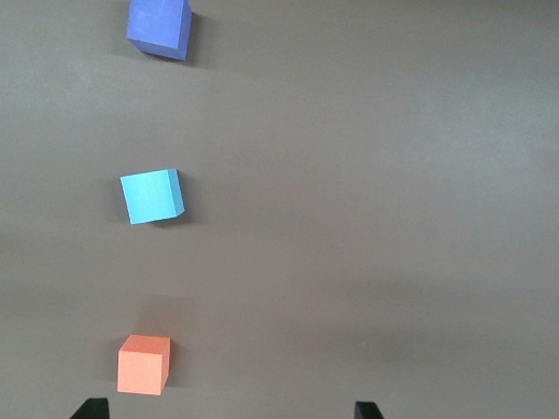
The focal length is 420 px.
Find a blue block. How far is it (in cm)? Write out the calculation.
Pixel: (154, 192)
Endpoints: (126, 201), (180, 191)
Span in the image = √((180 - 126)² + (201 - 191)²) = 55 px
Actual span ≈ 6.9 cm
Depth = focal length · actual span / span in the image = 420 · 6.9 / 55 = 52.7 cm
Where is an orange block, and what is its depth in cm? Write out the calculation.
Pixel: (144, 354)
Endpoints: (141, 393), (145, 336)
Span in the image = √((145 - 141)² + (393 - 336)²) = 57 px
Actual span ≈ 8.0 cm
Depth = focal length · actual span / span in the image = 420 · 8.0 / 57 = 58.9 cm
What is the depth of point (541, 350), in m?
0.654
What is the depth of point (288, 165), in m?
0.575
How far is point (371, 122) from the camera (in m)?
0.566
